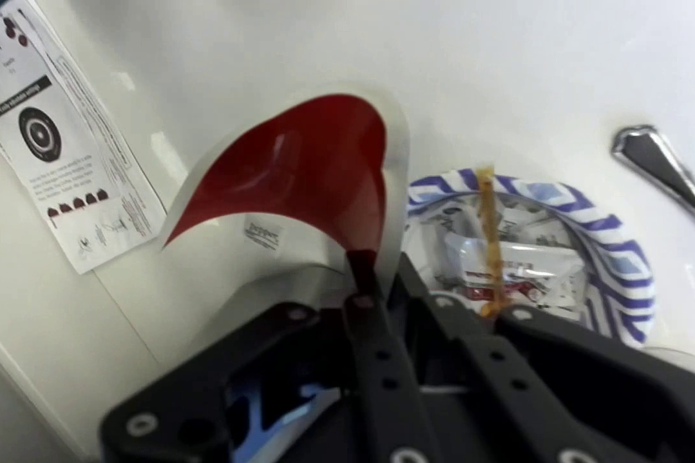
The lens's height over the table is 0.257 metres.
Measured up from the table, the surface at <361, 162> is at 0.101 metres.
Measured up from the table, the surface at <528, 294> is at 0.028 metres.
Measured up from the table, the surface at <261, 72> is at 0.000 metres.
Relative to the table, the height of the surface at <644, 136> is 0.000 metres.
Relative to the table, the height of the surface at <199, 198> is 0.105 metres.
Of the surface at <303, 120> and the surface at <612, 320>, the surface at <303, 120> is higher.
